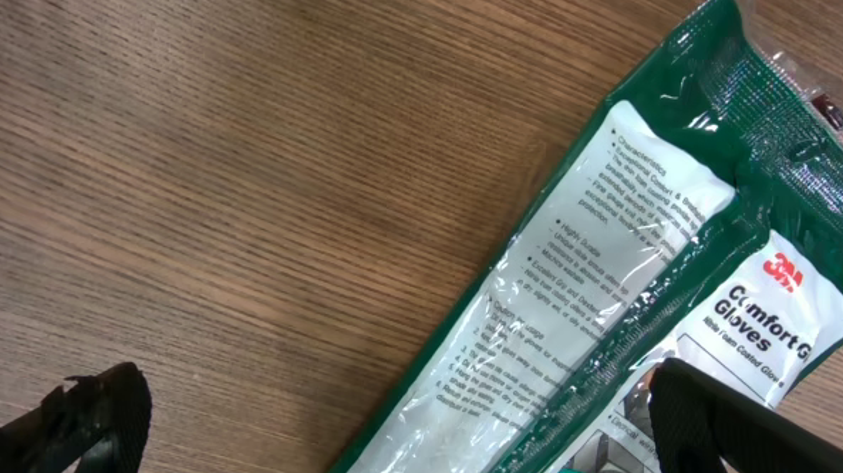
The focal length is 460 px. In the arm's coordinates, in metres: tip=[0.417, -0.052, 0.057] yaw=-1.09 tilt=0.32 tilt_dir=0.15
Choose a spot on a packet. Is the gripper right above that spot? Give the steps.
Packet: pixel (683, 254)
Spot straight below the gripper: (387, 292)
Offset right in the picture ~ 0.099 m
Offset up in the picture ~ 0.016 m
Picture right, in the arm's axes = (cos(yaw), sin(yaw)) = (cos(-1.09), sin(-1.09)) = (0.462, -0.887)
Picture up, in the arm's axes = (-sin(yaw), cos(yaw)) = (0.887, 0.462)
Move = offset right * picture right + offset up * picture up = 0.099 * (0.462, -0.887) + 0.016 * (0.887, 0.462) = (0.060, -0.080) m
New position = tip + move = (0.417, -0.052) + (0.060, -0.080) = (0.477, -0.132) m
Distance to move = sqrt(0.060**2 + (-0.080)**2) = 0.100 m
Lined up (within 0.02 m)? 0.100 >= 0.02, so no
